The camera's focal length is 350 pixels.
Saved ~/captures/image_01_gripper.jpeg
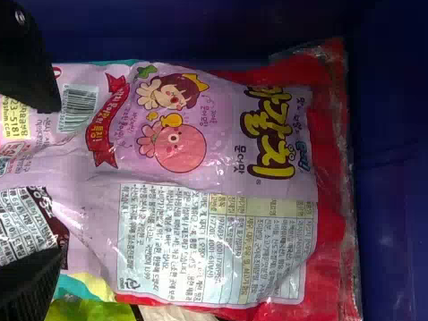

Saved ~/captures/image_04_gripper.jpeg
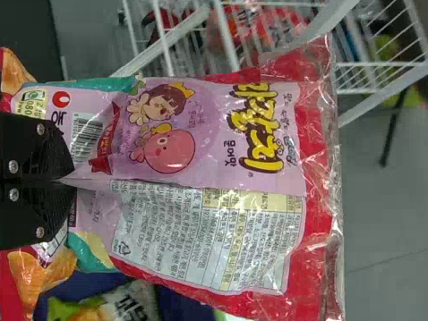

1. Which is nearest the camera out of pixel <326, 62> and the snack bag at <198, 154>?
snack bag at <198, 154>
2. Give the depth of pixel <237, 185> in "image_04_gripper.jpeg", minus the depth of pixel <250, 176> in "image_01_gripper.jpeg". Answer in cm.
-2.6
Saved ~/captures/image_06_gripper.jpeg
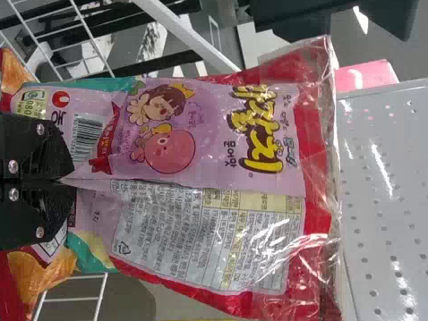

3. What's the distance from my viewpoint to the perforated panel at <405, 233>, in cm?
34.8
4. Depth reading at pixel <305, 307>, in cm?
18.0
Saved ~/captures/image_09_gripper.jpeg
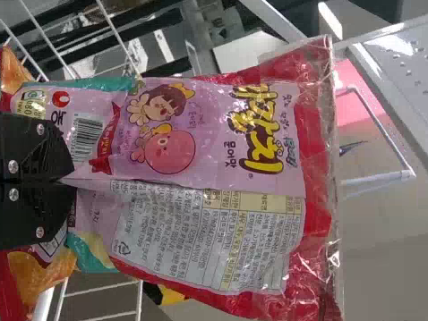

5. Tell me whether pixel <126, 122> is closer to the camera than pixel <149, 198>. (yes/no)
No
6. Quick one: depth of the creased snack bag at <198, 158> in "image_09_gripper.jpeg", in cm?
17.0
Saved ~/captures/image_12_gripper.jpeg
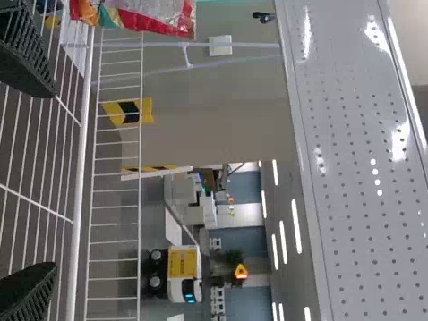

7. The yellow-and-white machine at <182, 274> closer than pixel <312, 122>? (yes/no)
No
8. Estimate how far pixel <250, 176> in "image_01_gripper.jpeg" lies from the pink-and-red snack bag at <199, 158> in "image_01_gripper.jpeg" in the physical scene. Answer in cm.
2.9
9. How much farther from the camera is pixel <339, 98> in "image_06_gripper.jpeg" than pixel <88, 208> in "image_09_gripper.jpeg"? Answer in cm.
32.2
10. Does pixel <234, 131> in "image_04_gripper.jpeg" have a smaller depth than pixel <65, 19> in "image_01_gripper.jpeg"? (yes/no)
Yes
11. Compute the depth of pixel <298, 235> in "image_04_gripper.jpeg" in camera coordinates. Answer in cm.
17.5
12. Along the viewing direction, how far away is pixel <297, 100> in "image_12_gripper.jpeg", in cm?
58.0
